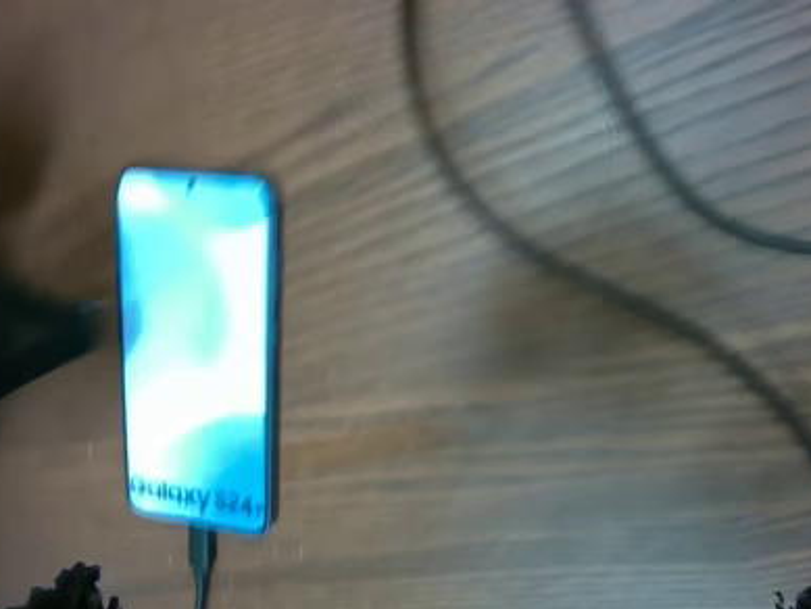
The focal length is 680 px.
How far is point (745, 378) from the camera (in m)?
0.256
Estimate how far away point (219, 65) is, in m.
0.276
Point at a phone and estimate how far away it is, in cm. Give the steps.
Location: (199, 217)
Edges: (199, 172), (199, 524)
Apparent size = 524 - 172 = 352 px
Actual size ≈ 15.7 cm
Depth = focal length · actual size / apparent size = 680 · 15.7 / 352 = 30.3 cm
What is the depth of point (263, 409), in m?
0.293
